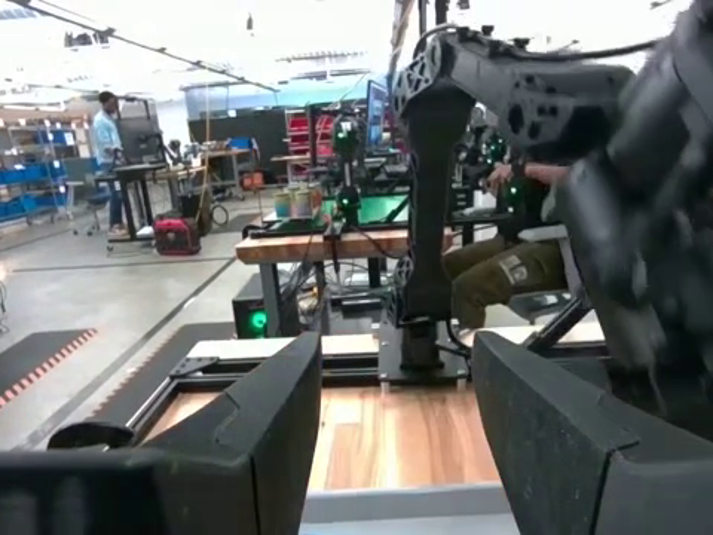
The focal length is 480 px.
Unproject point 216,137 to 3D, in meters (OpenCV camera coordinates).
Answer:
(-1.583, -1.466, 5.438)

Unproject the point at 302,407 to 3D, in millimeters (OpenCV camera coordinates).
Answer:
(-9, 24, 81)

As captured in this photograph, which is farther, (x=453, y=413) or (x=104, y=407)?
(x=104, y=407)

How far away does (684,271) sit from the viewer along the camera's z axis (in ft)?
0.77

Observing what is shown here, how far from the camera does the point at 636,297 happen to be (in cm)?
24.3

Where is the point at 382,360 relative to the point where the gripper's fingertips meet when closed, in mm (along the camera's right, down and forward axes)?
(28, 120, 617)

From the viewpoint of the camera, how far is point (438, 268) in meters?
0.64

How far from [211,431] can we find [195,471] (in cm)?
2.1

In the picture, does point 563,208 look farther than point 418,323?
No

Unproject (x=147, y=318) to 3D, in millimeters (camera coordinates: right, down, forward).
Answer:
(-1487, 365, 3424)

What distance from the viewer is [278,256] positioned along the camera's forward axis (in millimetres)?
1738

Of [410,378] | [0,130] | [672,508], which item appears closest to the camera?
[672,508]

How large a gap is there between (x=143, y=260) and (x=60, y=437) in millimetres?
4860

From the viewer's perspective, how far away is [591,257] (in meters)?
0.26

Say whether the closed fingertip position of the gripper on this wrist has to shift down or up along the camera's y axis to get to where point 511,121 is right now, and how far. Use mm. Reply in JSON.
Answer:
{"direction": "up", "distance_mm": 117}

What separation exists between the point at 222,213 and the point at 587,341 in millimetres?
5344

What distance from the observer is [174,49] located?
513.4cm

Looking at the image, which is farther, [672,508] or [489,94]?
[489,94]

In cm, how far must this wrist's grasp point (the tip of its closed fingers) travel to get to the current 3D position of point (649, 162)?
19.1

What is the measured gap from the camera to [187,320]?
131.04 inches

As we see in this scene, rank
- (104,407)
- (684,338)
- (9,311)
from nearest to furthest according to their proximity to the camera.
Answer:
(684,338)
(104,407)
(9,311)

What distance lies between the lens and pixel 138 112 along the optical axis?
520.7cm

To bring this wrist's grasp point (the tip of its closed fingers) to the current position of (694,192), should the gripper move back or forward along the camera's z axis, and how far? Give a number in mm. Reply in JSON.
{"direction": "forward", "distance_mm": 112}

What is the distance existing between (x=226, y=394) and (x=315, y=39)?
564.8 centimetres

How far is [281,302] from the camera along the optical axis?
6.603 feet

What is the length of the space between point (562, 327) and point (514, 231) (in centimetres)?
134.1

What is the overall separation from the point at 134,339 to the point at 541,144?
3.24 meters
